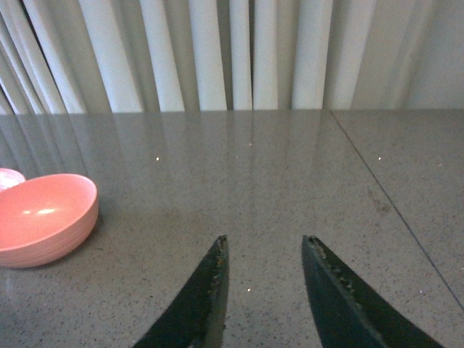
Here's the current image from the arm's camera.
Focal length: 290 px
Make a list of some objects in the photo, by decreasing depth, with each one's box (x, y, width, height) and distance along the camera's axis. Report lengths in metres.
white curtain: [0, 0, 464, 115]; 0.643 m
pink bowl: [0, 168, 25, 23]; 0.434 m
pink bowl: [0, 174, 99, 94]; 0.372 m

